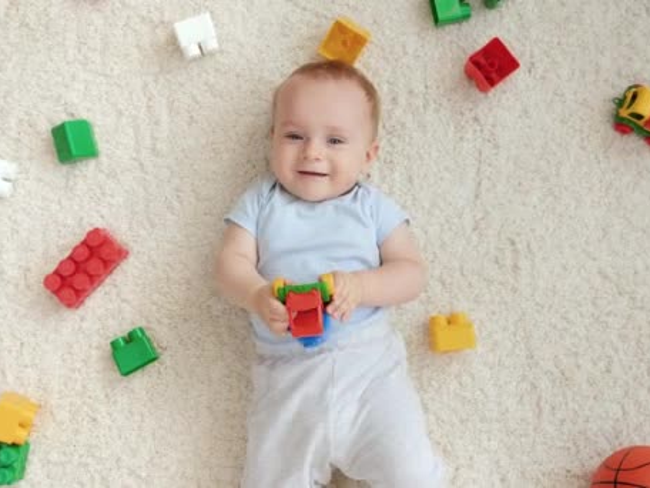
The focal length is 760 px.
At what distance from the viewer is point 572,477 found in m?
1.25

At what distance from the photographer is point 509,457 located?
125 cm

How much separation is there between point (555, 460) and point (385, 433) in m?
0.32

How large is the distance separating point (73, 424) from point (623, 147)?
1.06m

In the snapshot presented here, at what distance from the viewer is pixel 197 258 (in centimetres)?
130

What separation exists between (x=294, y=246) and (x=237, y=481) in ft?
1.31

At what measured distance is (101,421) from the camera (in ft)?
4.11

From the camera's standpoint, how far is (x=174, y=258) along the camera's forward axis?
1.30 meters

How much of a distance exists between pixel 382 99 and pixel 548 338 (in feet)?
1.66

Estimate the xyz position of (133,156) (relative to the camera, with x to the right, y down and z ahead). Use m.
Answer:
(-0.34, -0.15, 1.32)

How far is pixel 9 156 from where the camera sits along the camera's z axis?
131 cm

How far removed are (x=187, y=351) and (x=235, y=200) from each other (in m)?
0.27

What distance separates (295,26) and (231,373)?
621 millimetres

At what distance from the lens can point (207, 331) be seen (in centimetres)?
129

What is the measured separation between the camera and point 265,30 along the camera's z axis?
135cm

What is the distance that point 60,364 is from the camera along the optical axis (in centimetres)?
127

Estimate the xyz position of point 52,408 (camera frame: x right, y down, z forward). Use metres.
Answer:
(-0.46, 0.28, 1.26)

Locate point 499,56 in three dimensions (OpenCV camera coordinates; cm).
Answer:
(30, -32, 130)
